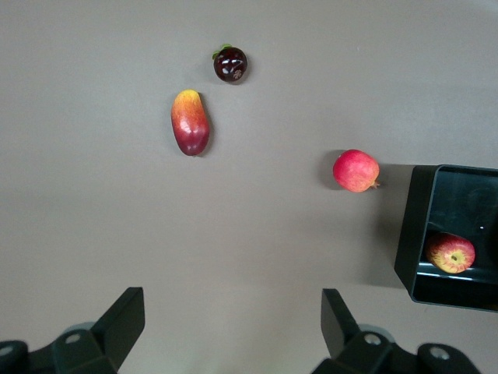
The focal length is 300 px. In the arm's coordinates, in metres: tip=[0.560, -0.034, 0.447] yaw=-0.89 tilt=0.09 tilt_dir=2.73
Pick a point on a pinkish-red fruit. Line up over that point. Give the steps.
Pinkish-red fruit: at (355, 171)
Spot straight below the gripper: (264, 191)
Error right in the picture ≈ 0.160 m
Error up in the picture ≈ 0.044 m
Picture right, in the arm's axes = (cos(yaw), sin(yaw)) = (cos(-0.89), sin(-0.89)) = (0.629, -0.777)
Picture up, in the arm's axes = (-sin(yaw), cos(yaw)) = (0.777, 0.629)
Move = error right × picture right + error up × picture up = 0.160 × (0.629, -0.777) + 0.044 × (0.777, 0.629) = (0.135, -0.097) m
Target = tip + move = (0.560, -0.034) + (0.135, -0.097) = (0.695, -0.131) m
Distance to move = √(0.135² + (-0.097)²) = 0.166 m
Already lined up (within 0.02 m)? 0.166 ≥ 0.02, so no
